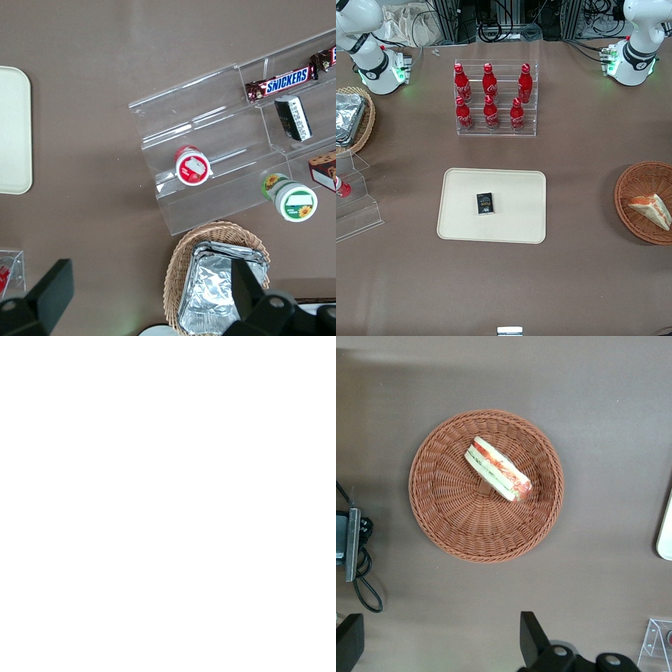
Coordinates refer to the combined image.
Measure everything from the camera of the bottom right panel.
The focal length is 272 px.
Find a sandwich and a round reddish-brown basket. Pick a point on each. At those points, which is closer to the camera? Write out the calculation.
Sandwich: at (497, 469), depth ~ 46.2 cm
Round reddish-brown basket: at (444, 512), depth ~ 56.8 cm
Comparison: 46.2 < 56.8
Closer to the camera: sandwich
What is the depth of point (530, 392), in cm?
52.6
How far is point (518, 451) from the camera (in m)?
0.534
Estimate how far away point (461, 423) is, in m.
0.499
